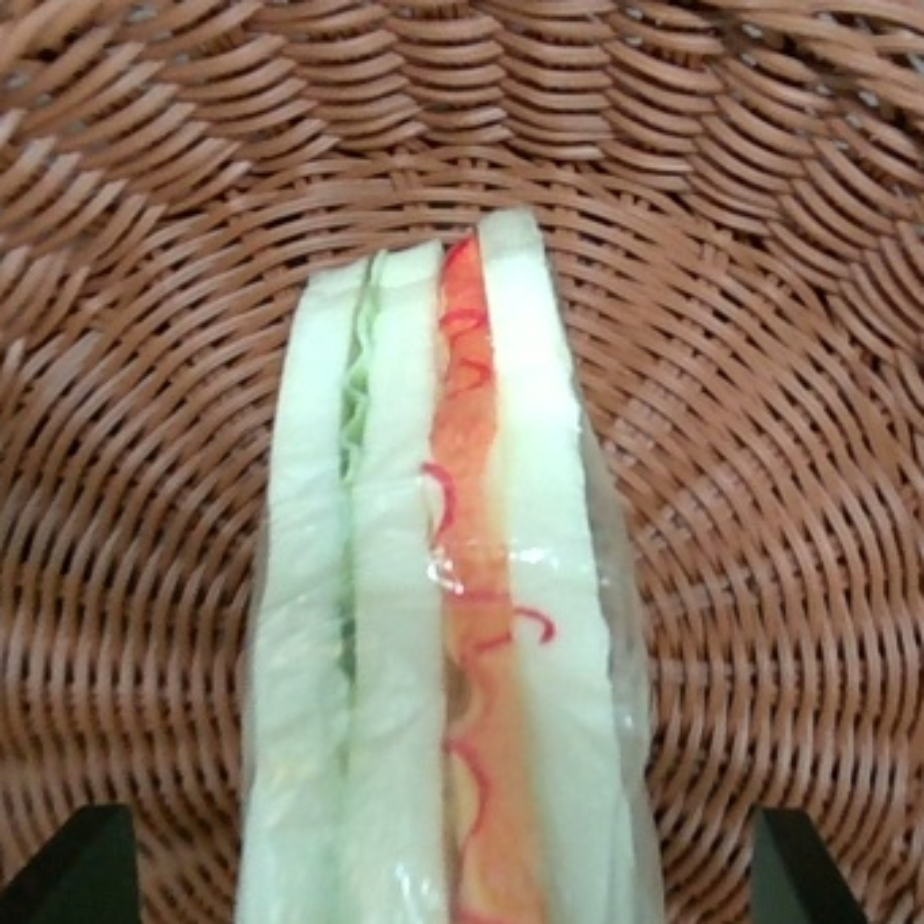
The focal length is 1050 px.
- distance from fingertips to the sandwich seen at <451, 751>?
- around 0.04 metres
